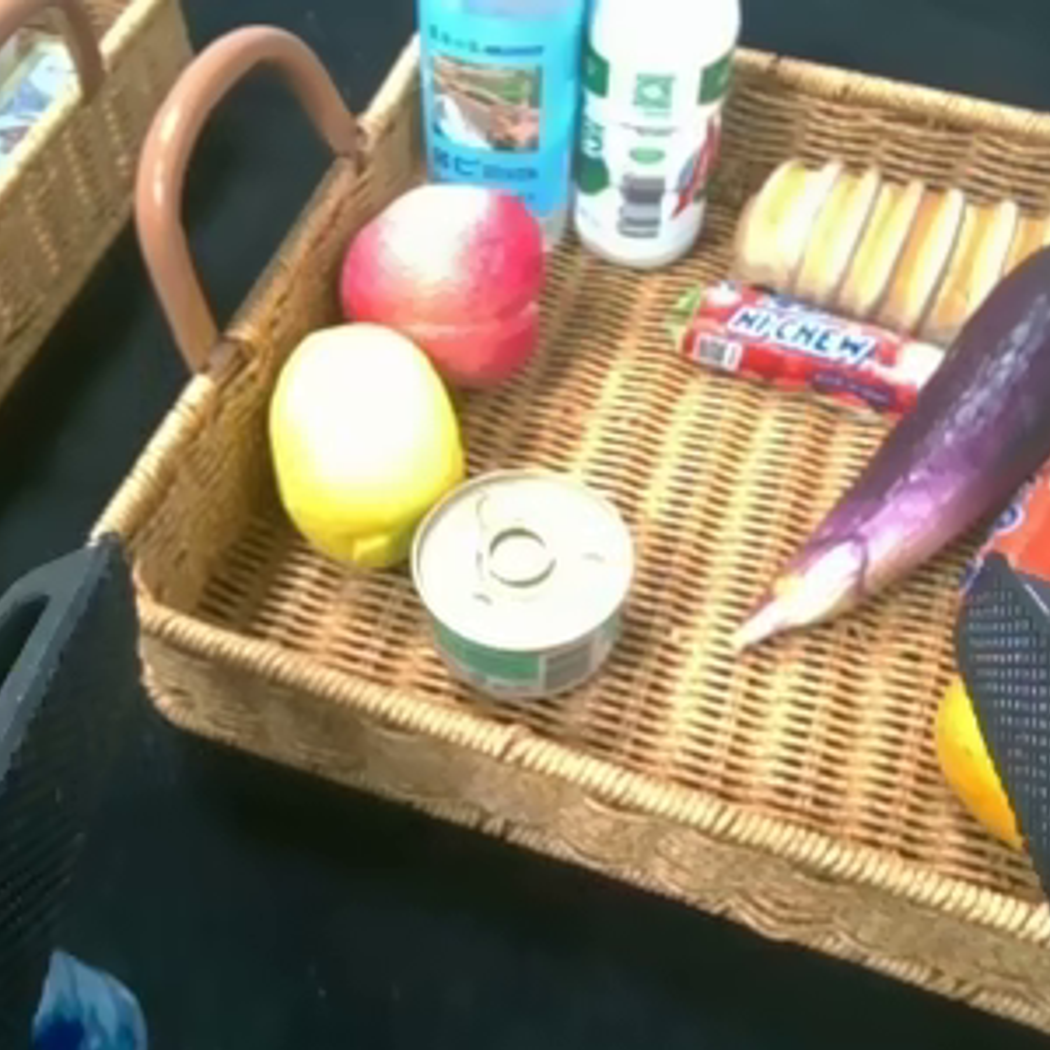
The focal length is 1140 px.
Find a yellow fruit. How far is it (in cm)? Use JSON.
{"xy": [365, 435], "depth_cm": 35.2}
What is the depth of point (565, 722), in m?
0.359
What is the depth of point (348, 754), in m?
0.337
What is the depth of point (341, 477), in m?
0.353
